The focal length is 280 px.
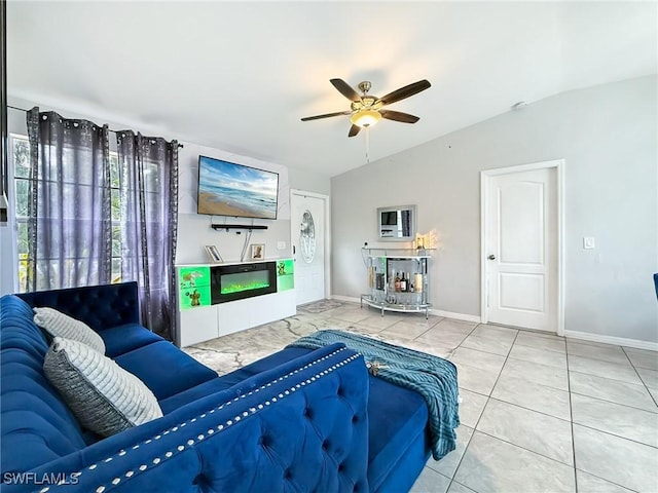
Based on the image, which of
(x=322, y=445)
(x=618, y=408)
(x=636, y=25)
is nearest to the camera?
(x=322, y=445)

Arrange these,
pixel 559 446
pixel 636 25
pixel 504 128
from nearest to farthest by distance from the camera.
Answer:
1. pixel 559 446
2. pixel 636 25
3. pixel 504 128

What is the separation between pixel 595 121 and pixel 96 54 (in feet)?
16.7

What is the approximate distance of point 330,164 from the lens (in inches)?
204

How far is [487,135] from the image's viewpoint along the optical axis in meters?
4.03

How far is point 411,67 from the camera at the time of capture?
2742mm

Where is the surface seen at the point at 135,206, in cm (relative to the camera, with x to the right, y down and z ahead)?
(-213, -43, 311)

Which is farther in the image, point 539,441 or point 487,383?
point 487,383

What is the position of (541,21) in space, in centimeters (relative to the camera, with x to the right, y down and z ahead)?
(179, -190, 239)

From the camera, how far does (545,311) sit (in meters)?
3.74

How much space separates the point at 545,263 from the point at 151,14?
478 centimetres

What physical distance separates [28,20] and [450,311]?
5.25m

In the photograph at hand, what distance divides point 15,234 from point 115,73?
5.47 feet

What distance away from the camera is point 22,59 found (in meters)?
2.14

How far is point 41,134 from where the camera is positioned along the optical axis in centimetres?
254

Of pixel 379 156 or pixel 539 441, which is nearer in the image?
pixel 539 441

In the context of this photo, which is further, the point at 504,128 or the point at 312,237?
the point at 312,237

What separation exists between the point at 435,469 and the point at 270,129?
147 inches

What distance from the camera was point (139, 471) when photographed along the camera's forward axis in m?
0.45

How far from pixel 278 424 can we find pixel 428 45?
3025mm

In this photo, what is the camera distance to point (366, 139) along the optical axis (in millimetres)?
4293

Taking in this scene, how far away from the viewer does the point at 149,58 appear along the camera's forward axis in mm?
2260

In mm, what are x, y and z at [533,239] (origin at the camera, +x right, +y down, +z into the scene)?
(2738, -90, 3799)
